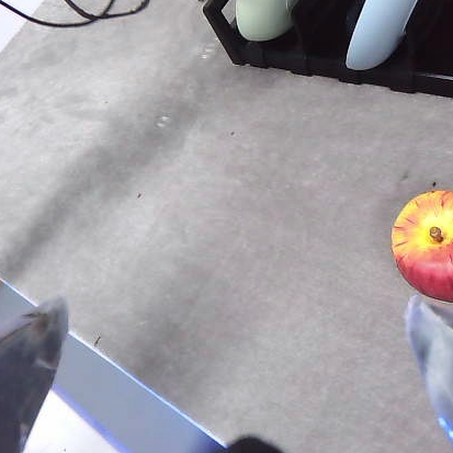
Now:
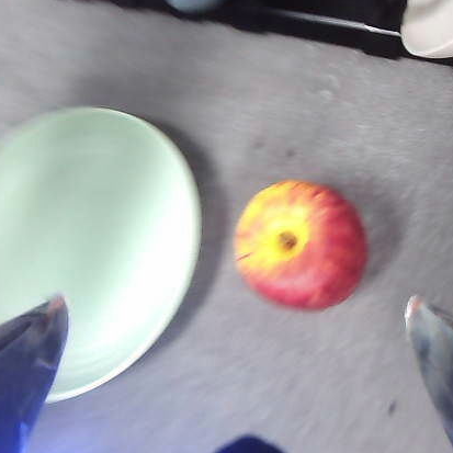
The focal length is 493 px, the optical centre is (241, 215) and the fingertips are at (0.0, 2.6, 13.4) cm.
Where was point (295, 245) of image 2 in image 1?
[443, 237]
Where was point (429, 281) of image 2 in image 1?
out of view
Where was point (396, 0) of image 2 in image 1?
out of view
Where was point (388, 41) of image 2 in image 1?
out of view
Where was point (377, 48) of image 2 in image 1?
out of view
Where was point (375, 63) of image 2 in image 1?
out of view
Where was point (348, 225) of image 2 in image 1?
out of view
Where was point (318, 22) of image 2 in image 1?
out of view
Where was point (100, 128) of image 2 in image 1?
[272, 158]
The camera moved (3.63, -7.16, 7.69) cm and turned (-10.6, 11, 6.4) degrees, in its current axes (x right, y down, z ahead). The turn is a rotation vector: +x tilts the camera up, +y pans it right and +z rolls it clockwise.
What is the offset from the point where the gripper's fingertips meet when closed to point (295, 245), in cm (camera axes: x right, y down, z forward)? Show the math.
In image 1: (443, 237)
Lens distortion: small
Corrected for the turn = (443, 237) rotated by (10.6, -11, -6.4) degrees = (337, 130)
Disparity in y = 130 - 245 = -115 px
Pixels from centre = 130 - 215 = -85 px
Depth = (focal length * move down - pixels from centre * move ahead) / disparity = (493 * (-7.16) - (-85) * 7.69) / (-115) = (-3529.88 - (-653.65)) / (-115) = -2876.23 / (-115) = 25.0 cm
Right of the camera = (x - centre x) * depth / focal length = (295 - 241) * 25.0 / 493 = 2.7 cm
Down from the camera = (y - centre y) * depth / focal length = (245 - 215) * 25.0 / 493 = 1.5 cm
From the fingertips = (right, down, depth) - fingertips = (2.7, 1.5, 25.0) - (0.0, 2.6, 13.4) = (2.7, -1.1, 11.6) cm
Between the fingers? no
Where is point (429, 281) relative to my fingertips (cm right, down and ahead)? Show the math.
In image 1: out of view, so can't triangulate
Estimated depth ~ 28.4 cm
Right of the camera = (x - centre x) * depth / focal length = (429 - 241) * 28.4 / 493 = 10.8 cm
Down from the camera = (y - centre y) * depth / focal length = (281 - 215) * 28.4 / 493 = 3.8 cm
From the fingertips = (right, down, depth) - fingertips = (10.8, 3.8, 28.4) - (0.0, 2.6, 13.4) = (10.8, 1.2, 15.0) cm
Between the fingers? no
